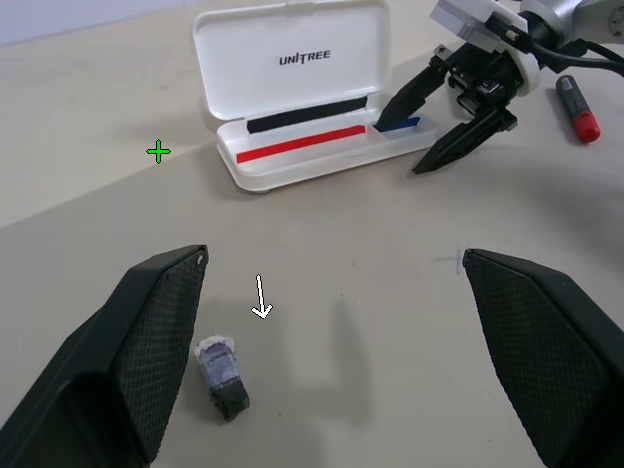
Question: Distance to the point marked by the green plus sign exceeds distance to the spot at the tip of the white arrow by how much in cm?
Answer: 9.7

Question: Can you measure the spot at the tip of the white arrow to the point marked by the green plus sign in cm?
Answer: 18.1

